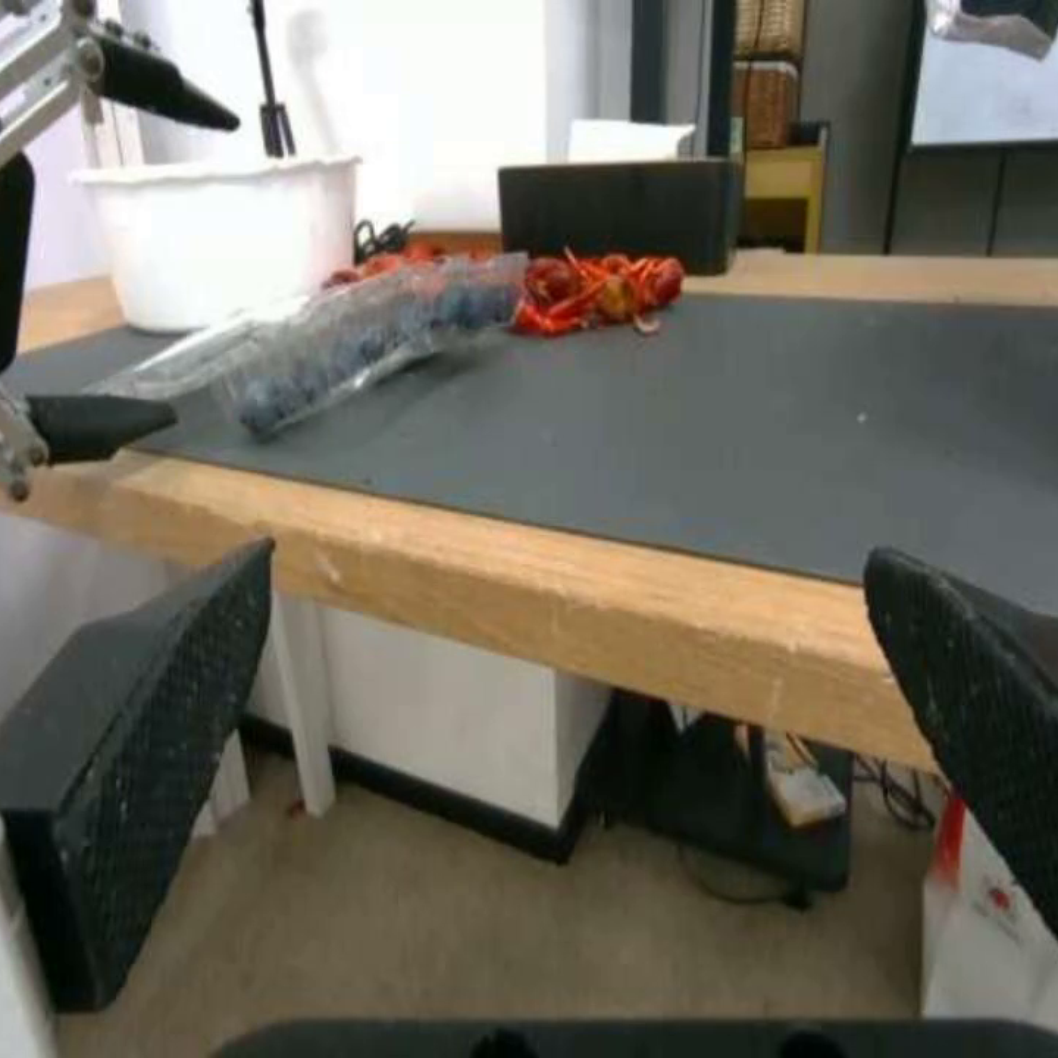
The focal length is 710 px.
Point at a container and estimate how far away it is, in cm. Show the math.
Position in the image: (212, 240)
Opposite edges: (110, 252), (352, 235)
Size in pixels = sqrt((352 - 110)**2 + (252 - 235)**2) = 243 px
Real size ~ 18.3 cm
Distance from the camera = focal length * real size / size in pixels = 710 * 18.3 / 243 = 53.5 cm
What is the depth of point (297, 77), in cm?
98.1
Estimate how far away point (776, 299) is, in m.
0.559
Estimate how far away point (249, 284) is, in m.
0.538
